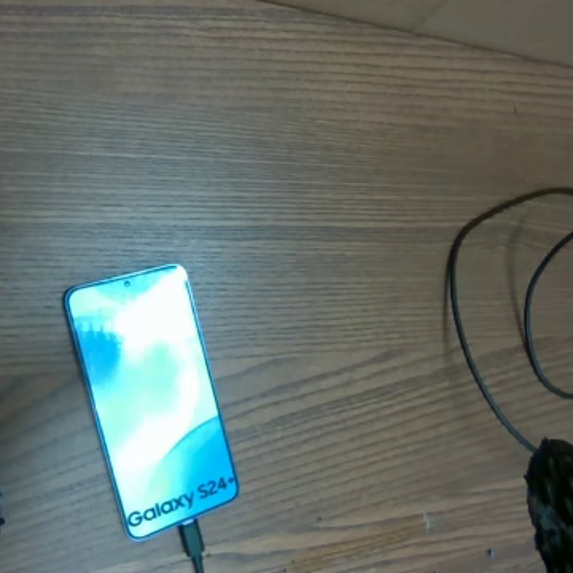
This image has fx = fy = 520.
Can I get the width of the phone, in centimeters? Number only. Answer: 7.3
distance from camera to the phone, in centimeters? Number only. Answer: 31.5
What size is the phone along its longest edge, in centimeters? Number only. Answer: 15.5
